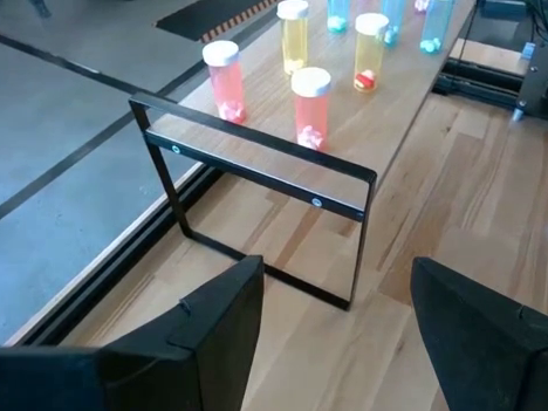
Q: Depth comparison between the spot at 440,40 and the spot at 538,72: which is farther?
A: spot at 538,72
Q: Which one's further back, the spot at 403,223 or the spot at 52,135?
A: spot at 52,135
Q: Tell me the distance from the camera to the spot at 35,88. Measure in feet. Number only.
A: 7.4
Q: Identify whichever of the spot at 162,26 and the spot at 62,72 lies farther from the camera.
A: spot at 162,26
